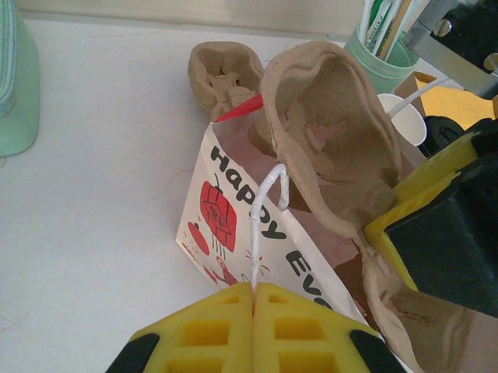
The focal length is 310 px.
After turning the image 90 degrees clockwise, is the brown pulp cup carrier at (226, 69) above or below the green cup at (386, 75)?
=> above
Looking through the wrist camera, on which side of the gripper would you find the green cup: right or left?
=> right
